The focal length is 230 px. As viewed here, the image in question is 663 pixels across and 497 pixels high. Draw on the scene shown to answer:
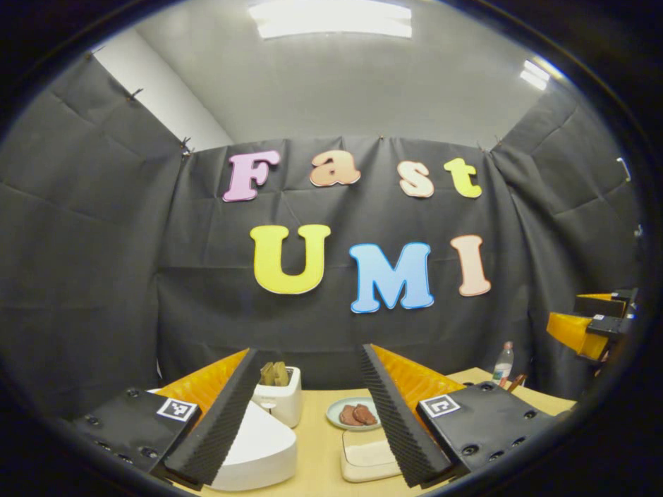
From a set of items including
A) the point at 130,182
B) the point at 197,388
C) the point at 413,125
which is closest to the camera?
the point at 197,388

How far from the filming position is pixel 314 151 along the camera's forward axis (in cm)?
106.3

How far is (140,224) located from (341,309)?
3.370 feet

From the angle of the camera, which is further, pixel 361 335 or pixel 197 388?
pixel 361 335

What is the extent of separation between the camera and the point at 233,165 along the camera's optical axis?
107.5 cm

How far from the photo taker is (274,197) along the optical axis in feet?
3.290

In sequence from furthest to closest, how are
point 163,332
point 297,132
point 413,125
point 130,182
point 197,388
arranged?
point 297,132
point 413,125
point 163,332
point 130,182
point 197,388

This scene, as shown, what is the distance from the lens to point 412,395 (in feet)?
0.264

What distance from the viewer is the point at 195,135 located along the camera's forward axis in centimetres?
195.8

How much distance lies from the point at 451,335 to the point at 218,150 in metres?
1.635

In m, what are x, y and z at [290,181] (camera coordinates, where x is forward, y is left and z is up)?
(1.023, 0.189, 0.367)

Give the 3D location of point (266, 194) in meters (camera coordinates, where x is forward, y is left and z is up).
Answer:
(1.012, 0.307, 0.297)

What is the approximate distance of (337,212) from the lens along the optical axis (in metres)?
0.958

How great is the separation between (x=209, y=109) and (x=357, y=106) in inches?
76.85

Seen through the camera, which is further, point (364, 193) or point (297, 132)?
point (297, 132)

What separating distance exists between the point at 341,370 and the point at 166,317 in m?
0.845

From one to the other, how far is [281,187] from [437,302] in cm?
90.1

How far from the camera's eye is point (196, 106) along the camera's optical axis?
1.879 meters

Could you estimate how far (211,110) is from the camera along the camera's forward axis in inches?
84.97

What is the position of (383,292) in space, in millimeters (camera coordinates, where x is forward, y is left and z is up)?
(849, -205, -192)

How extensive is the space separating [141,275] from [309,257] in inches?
31.66

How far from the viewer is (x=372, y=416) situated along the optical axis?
472mm

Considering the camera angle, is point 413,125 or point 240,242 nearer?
point 240,242
